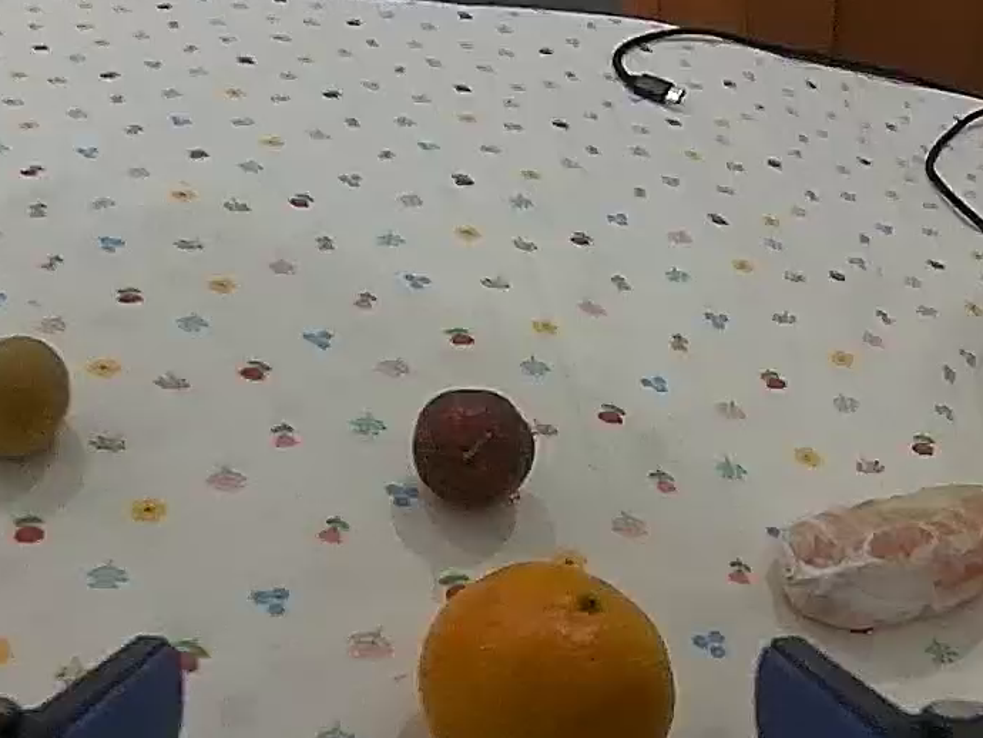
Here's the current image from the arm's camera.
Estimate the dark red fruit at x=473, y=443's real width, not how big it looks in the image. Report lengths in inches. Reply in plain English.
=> About 1 inch across.
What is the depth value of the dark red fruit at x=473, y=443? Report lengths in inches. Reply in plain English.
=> I'd estimate 9 inches.
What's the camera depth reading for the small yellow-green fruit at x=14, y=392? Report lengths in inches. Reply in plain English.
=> Roughly 8 inches.
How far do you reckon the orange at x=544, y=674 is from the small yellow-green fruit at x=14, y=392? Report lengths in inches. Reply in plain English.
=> roughly 5 inches
